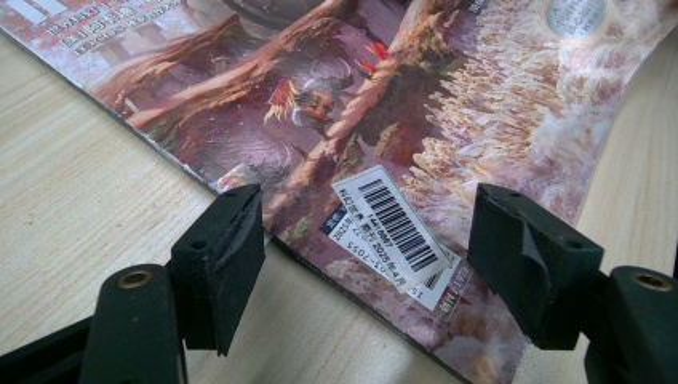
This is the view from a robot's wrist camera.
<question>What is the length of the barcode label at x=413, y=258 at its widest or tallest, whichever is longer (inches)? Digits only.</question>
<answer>1.6</answer>
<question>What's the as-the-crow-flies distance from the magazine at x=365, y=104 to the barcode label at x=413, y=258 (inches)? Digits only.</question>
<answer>2.4</answer>
